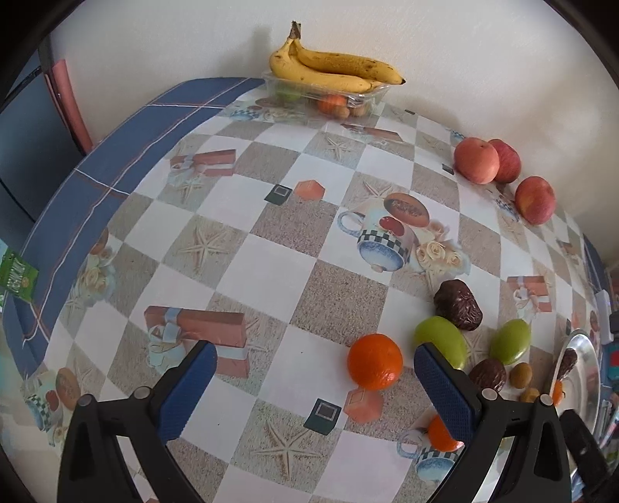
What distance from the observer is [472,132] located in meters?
0.323

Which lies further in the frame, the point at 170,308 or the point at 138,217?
the point at 138,217

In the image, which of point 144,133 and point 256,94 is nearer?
point 144,133

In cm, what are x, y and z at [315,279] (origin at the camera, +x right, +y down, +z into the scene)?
(0.2, 0.6, 19.1)

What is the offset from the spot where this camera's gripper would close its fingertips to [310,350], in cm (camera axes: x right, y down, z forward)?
(-0.2, 2.2, 3.6)

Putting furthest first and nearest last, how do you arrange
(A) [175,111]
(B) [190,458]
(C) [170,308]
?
(A) [175,111] > (C) [170,308] > (B) [190,458]

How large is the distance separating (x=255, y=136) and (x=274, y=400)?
0.958 feet

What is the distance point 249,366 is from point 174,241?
134 mm

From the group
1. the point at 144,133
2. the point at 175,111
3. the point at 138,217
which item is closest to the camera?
the point at 138,217

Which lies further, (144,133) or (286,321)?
(144,133)

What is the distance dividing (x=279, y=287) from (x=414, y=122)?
37.2 cm

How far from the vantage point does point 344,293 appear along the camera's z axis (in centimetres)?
18.8

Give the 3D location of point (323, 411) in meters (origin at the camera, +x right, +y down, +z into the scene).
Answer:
(0.007, 0.098, 0.147)

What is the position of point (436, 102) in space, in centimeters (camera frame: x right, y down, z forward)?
(22.7, -31.1, 31.0)

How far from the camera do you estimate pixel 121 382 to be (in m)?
0.136

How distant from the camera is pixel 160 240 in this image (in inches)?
7.66

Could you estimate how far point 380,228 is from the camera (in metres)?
0.216

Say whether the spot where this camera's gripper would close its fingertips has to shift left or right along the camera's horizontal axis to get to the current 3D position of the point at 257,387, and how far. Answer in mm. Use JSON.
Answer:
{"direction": "left", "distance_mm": 39}

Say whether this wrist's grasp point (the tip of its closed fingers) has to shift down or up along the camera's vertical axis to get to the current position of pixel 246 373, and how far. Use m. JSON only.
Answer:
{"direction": "down", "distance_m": 0.038}

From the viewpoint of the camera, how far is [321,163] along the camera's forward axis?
0.812 feet

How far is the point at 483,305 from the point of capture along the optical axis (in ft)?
0.630

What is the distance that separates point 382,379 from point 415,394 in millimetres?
49

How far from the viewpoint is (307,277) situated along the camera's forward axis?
191 mm

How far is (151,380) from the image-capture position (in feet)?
0.465

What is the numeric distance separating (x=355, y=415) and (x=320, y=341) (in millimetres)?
62

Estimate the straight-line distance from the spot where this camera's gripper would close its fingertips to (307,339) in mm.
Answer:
42

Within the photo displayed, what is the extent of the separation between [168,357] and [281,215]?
15.7cm
